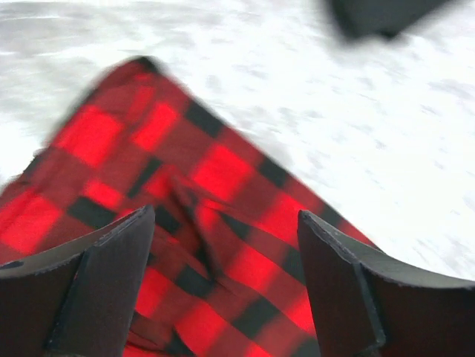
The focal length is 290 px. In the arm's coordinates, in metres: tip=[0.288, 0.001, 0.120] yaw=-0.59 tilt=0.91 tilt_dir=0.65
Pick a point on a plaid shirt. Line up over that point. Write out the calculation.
Plaid shirt: pixel (223, 291)
Where the gripper would land: (184, 197)
Gap right in the image ≈ 0.032 m
Gap up in the image ≈ -0.081 m
Image right, in the arm's axes = (cos(yaw), sin(yaw)) = (cos(-0.59), sin(-0.59)) = (0.831, -0.556)
Image up, in the arm's axes = (-sin(yaw), cos(yaw)) = (0.556, 0.831)
Move = gap right * image right + gap up * image up = 0.032 * (0.831, -0.556) + (-0.081) * (0.556, 0.831) = (-0.018, -0.085) m
Target = tip + move = (0.288, 0.001) + (-0.018, -0.085) = (0.270, -0.084) m
Length of the move = sqrt((-0.018)^2 + (-0.085)^2) = 0.087 m
Lined up to begin with (within 0.02 m)? 0.087 >= 0.02, so no
